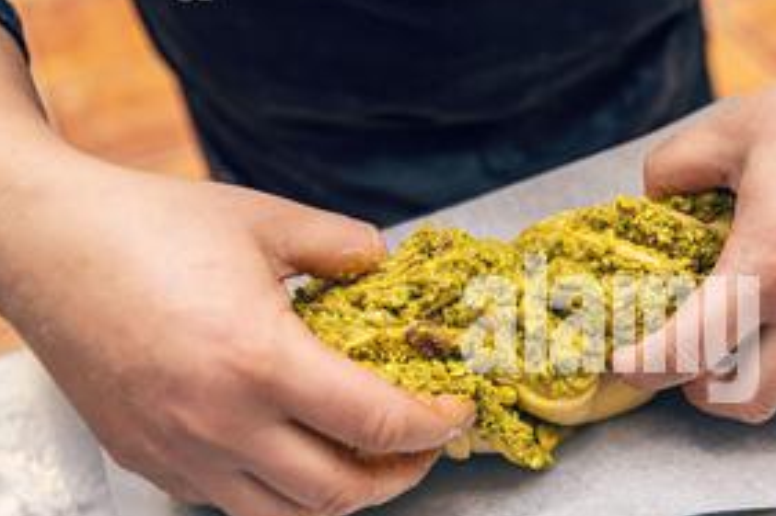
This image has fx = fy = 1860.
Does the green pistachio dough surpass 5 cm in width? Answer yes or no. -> Yes.
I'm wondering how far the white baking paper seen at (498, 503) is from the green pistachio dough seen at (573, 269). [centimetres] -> 9.9
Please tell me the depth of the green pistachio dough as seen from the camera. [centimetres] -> 74.7
